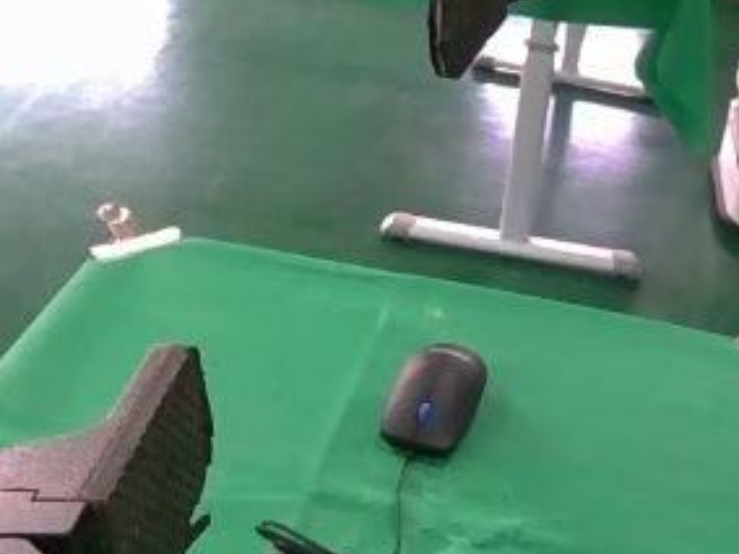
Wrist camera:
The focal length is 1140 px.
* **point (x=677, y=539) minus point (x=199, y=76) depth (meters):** -2.18
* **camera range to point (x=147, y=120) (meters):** 2.68
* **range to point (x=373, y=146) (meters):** 2.62
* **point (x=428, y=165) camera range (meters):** 2.54
